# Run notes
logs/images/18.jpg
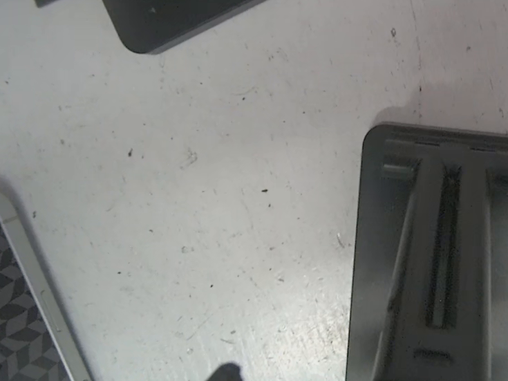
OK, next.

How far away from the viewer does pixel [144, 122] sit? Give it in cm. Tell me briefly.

Close to 21.7 cm.

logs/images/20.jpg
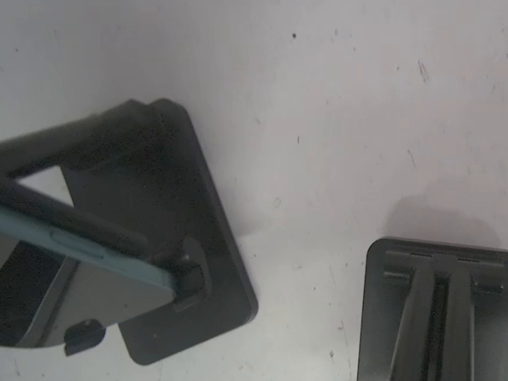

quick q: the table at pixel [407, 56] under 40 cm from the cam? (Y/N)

Y.

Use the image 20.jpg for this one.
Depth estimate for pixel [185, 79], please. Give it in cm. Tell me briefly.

I'd estimate 24.2 cm.

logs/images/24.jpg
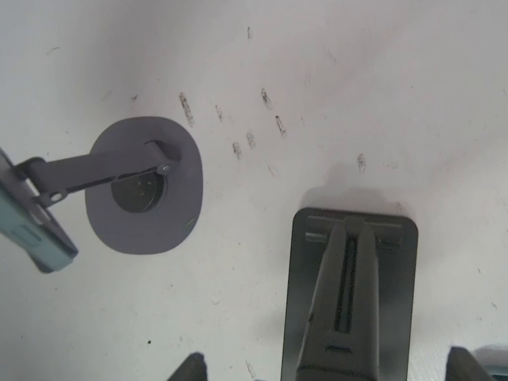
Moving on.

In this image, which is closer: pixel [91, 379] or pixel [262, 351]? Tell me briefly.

Going with pixel [262, 351].

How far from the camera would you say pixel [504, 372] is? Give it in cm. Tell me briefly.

The camera is 14.3 cm from pixel [504, 372].

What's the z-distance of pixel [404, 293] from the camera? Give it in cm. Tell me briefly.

I'd estimate 16.1 cm.

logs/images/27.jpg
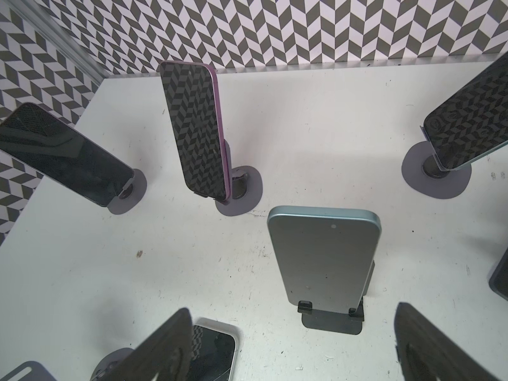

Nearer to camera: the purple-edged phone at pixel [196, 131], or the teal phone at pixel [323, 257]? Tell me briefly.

Should be the teal phone.

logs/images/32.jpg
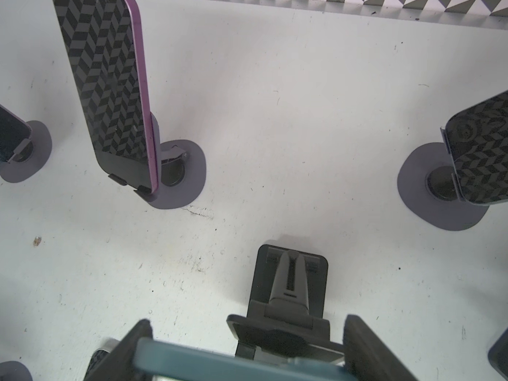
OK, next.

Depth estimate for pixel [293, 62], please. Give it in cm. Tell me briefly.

About 31.8 cm.

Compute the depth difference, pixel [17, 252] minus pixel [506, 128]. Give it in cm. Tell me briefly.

Something like 10.2 cm.

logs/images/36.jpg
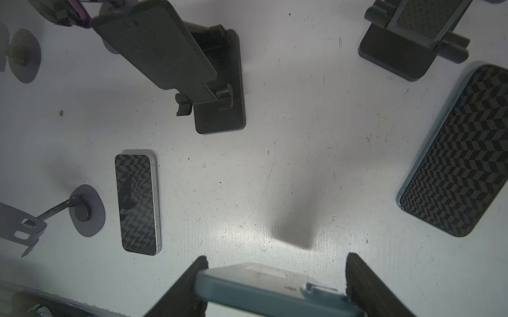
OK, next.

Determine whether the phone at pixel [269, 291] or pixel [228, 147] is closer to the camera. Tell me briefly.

Pretty sure it's the phone at pixel [269, 291].

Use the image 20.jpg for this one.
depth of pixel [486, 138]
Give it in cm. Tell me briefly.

It's roughly 17.2 cm from the lens.

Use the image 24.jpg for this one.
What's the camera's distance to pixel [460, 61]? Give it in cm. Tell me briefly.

16.2 cm or so.

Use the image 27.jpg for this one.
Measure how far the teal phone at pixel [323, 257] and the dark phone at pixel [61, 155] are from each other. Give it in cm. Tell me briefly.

That's roughly 38.4 cm.

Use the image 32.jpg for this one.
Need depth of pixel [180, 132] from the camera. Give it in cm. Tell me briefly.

The camera is 30.7 cm from pixel [180, 132].

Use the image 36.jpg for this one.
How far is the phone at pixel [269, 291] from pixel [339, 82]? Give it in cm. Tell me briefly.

I'd say 20.6 cm.

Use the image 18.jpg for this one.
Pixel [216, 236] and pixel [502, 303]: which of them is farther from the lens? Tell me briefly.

Pixel [216, 236] is more distant.

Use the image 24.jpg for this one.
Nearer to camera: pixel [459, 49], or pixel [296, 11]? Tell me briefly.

Pixel [459, 49] is closest.

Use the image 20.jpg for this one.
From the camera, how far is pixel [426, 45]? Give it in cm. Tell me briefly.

Pixel [426, 45] sits about 18.9 cm away.

